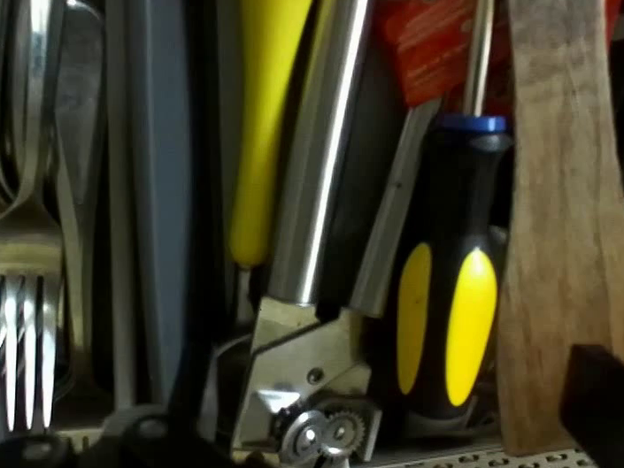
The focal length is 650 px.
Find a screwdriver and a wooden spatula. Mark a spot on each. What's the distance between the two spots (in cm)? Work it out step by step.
Screwdriver: pixel (447, 277), depth ~ 19.2 cm
Wooden spatula: pixel (576, 295), depth ~ 20.0 cm
Offset in the image plane ~ 4.2 cm
Depth offset = 20.0 - 19.2 = 0.8 cm
Distance = sqrt(offset in the image plane**2 + depth offset**2) = sqrt(4.2**2 + 0.8**2) = 4.3 cm
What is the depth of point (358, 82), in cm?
19.6
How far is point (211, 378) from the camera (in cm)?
21.7
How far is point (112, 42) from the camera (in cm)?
18.0
